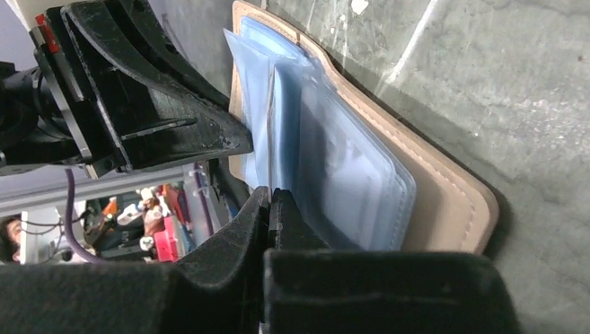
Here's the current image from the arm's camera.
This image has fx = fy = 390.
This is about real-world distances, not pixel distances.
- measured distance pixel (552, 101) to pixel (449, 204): 3 cm
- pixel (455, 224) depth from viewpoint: 9 cm
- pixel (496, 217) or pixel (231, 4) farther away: pixel (231, 4)
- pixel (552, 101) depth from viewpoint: 6 cm
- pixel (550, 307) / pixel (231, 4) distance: 23 cm
